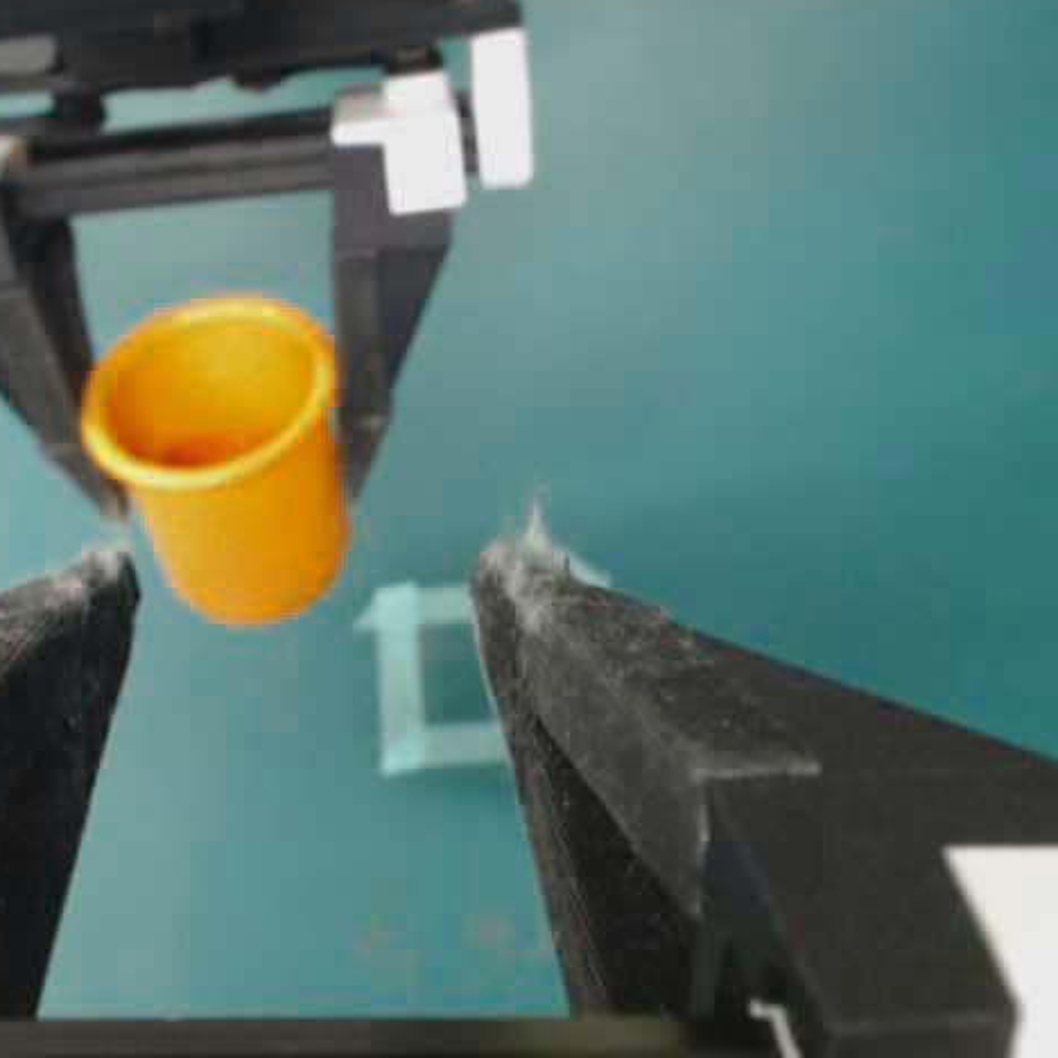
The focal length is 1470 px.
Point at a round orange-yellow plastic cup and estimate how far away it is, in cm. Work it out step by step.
Pixel: (206, 408)
Edge pixels: (201, 301), (227, 621)
Size in pixels = sqrt((227 - 201)^2 + (621 - 301)^2) = 321 px
Actual size: about 7.7 cm
Distance = focal length * actual size / size in pixels = 1470 * 7.7 / 321 = 35.3 cm
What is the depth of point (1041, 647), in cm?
41.7
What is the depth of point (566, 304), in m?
0.51
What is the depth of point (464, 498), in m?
0.47
